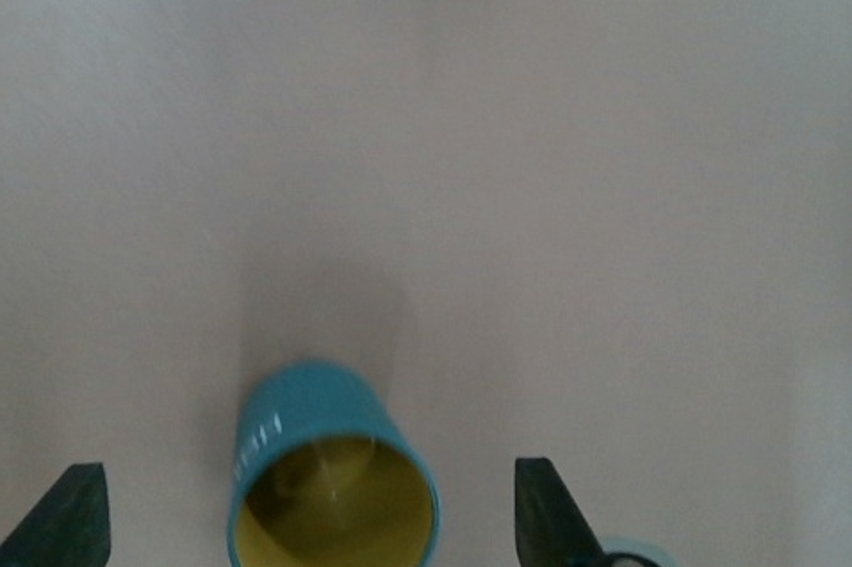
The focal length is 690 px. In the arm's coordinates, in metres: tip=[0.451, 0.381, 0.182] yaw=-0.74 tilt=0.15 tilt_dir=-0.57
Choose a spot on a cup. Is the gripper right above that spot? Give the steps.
Cup: pixel (303, 485)
Going straight down, the gripper lands at: (279, 308)
Gap right in the picture ≈ 0.010 m
Gap up in the picture ≈ -0.086 m
Picture right, in the arm's axes = (cos(yaw), sin(yaw)) = (cos(-0.74), sin(-0.74)) = (0.738, -0.674)
Picture up, in the arm's axes = (-sin(yaw), cos(yaw)) = (0.674, 0.738)
Move = gap right · picture right + gap up · picture up = 0.010 · (0.738, -0.674) + (-0.086) · (0.674, 0.738) = (-0.051, -0.070) m
Goal = tip + move = (0.451, 0.381) + (-0.051, -0.070) = (0.400, 0.311) m
Distance to move = √((-0.051)² + (-0.070)²) = 0.087 m
Lined up (within 0.02 m)? 0.087 ≥ 0.02, so no
